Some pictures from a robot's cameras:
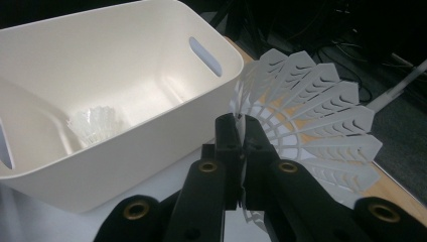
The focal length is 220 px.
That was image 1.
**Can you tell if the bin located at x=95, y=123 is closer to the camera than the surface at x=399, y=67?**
Yep

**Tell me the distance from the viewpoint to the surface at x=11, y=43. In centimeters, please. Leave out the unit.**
24.1

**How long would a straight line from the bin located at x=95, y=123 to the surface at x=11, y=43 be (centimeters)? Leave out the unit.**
12.2

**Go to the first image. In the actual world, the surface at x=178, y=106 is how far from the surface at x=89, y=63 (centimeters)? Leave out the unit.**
19.5

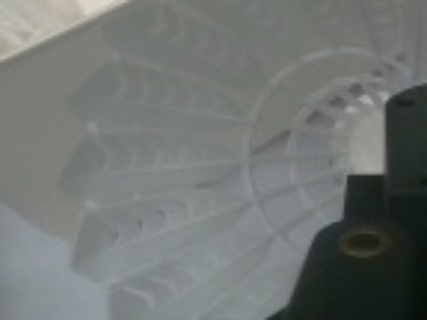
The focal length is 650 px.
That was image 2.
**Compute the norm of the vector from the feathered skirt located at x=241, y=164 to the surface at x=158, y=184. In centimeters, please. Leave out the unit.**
2.0

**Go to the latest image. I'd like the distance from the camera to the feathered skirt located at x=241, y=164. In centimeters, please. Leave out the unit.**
16.6

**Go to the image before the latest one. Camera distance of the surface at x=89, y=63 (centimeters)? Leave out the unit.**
31.5

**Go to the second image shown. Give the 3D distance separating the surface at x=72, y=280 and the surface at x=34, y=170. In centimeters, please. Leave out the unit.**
9.1

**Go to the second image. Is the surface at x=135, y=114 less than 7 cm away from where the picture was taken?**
Nope

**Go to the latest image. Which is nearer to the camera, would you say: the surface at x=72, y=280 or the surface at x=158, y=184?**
surface at x=158, y=184

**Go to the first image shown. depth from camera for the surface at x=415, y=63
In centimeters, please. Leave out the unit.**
154.1

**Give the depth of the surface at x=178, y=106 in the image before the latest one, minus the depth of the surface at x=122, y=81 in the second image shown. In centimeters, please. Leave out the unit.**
3.7

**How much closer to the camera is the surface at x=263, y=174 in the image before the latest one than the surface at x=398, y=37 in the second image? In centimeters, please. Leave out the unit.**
8.1

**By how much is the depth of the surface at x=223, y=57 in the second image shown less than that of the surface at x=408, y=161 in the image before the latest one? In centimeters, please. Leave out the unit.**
98.4

